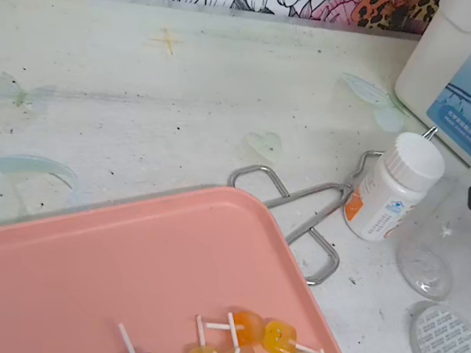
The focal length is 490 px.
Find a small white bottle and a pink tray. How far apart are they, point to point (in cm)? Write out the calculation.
Small white bottle: pixel (394, 185), depth: about 36.0 cm
Pink tray: pixel (27, 294), depth: about 28.2 cm
Gap in the image plane: about 24.0 cm
Depth gap = 36.0 - 28.2 = 7.8 cm
Total distance = sqrt(gap in the image plane^2 + depth gap^2) = sqrt(24.0^2 + 7.8^2) = 25.2 cm
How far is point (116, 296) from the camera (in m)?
0.300
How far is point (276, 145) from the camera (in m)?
0.436
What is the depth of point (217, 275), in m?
0.332
